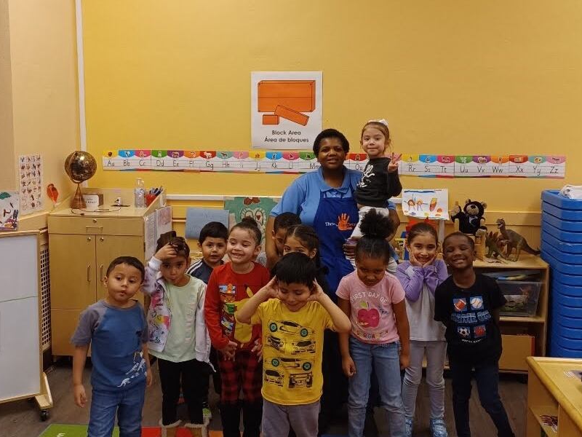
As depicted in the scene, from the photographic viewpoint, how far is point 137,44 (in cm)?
392

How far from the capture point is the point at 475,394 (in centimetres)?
336

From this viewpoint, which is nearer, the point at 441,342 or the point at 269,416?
the point at 269,416

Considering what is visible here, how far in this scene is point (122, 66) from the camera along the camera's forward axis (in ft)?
13.0

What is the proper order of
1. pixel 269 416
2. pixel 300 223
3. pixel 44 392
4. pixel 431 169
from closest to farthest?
pixel 269 416 → pixel 300 223 → pixel 44 392 → pixel 431 169

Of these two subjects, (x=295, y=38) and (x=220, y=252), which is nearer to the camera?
(x=220, y=252)

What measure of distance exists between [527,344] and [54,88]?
11.1ft

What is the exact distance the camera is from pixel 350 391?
98.6 inches

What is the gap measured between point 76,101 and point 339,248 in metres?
2.37

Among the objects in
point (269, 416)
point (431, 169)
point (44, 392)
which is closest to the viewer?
point (269, 416)

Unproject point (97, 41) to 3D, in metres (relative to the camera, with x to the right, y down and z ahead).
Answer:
(-1.33, -1.21, 3.95)

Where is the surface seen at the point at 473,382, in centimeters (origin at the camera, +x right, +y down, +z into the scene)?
(112, 101, 354)

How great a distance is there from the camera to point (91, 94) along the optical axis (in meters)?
4.00

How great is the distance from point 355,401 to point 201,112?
2.28 meters

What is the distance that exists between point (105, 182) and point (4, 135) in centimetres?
82

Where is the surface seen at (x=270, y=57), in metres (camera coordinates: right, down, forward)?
(-0.13, -1.06, 3.83)

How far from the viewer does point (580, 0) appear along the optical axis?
11.7ft

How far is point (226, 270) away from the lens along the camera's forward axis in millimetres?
2481

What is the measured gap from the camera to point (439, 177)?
3764mm

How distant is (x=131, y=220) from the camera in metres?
3.57

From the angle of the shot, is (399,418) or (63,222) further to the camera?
(63,222)

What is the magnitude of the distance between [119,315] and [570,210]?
2.45m

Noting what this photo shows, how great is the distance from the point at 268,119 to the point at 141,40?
1.02 m
